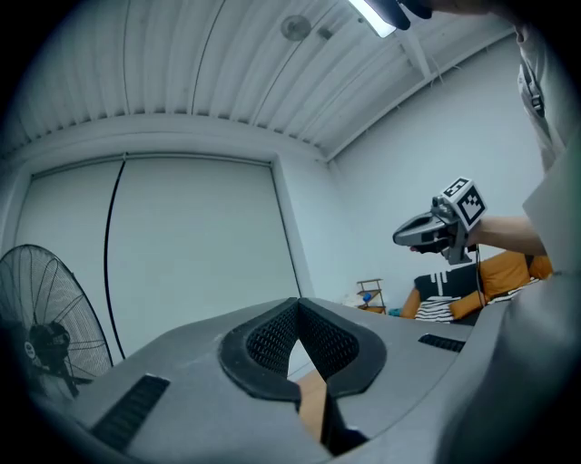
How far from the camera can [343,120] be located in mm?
1580

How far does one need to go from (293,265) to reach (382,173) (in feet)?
5.44

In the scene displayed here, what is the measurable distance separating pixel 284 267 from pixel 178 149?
1.73 meters

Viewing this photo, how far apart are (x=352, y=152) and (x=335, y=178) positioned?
501 millimetres

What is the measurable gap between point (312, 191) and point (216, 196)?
113.6 cm

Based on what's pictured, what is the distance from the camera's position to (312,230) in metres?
1.50

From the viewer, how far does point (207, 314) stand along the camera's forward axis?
0.89 m

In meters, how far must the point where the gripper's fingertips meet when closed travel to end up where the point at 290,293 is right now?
1.38

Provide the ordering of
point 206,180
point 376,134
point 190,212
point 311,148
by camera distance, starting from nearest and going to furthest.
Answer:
point 190,212
point 206,180
point 376,134
point 311,148

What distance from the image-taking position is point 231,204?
1302 millimetres

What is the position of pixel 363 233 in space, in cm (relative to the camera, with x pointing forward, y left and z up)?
(185.8, -99.3, -2.2)

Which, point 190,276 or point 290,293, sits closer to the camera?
point 190,276

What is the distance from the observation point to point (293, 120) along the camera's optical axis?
1479 mm

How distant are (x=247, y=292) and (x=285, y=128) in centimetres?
200.2

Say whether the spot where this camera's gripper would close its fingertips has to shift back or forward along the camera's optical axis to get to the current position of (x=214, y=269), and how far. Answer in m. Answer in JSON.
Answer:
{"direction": "forward", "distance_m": 0.931}

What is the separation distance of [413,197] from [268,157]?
6.142 ft

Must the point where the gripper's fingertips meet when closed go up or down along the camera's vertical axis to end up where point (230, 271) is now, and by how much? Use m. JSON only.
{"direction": "down", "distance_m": 0.295}

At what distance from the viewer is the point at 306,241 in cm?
140.6

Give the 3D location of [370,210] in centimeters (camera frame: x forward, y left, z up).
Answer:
(175.4, -105.8, 29.5)

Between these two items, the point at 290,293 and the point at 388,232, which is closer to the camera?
the point at 290,293

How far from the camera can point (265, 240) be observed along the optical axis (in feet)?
4.57

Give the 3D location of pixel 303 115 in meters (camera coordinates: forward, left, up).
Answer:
(1.431, -0.113, 1.484)

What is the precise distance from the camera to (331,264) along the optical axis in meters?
1.50

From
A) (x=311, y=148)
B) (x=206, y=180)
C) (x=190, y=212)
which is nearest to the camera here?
(x=190, y=212)

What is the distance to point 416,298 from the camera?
1.10 metres

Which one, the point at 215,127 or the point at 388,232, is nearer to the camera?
the point at 215,127

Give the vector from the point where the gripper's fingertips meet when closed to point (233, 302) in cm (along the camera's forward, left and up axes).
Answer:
(93.0, 52.9, -55.1)
